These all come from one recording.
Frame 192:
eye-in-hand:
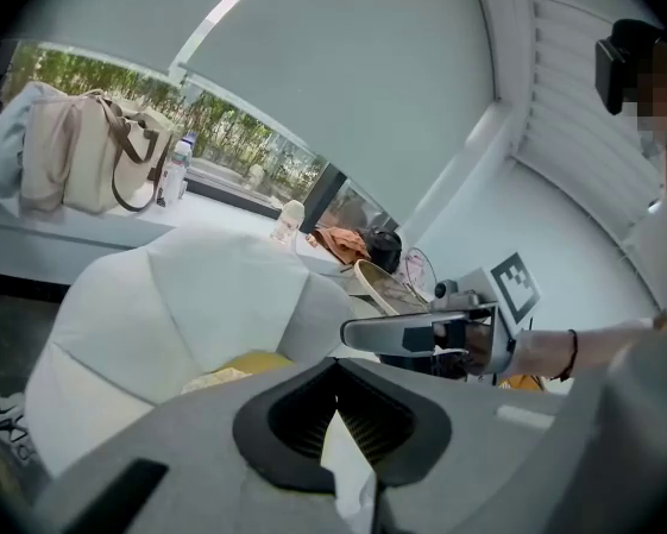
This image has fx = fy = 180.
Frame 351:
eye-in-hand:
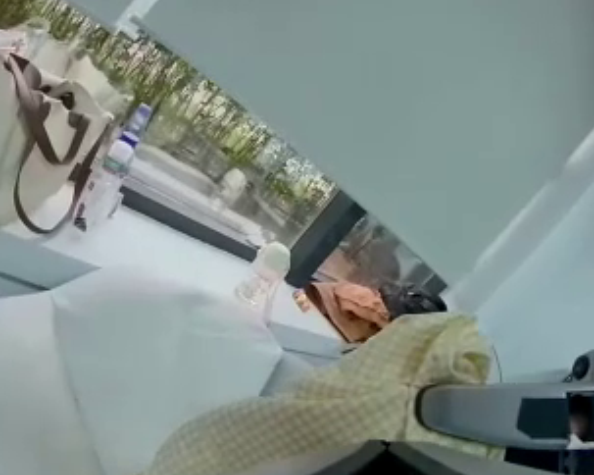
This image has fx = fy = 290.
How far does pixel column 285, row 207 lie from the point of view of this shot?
about 1323 millimetres
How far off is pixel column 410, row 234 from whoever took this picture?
about 1188 millimetres
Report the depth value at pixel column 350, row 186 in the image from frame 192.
about 1392 millimetres
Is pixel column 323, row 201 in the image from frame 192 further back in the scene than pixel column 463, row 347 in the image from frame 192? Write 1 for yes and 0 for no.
1
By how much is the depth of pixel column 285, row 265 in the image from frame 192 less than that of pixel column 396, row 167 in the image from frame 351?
412 millimetres
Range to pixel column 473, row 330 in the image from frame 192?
about 131 millimetres
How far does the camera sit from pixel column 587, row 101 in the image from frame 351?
about 1107 millimetres
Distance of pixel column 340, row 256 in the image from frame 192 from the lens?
about 1052 millimetres
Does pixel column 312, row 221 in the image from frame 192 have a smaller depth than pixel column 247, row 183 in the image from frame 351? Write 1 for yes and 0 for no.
1
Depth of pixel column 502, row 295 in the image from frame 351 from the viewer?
about 1438 millimetres
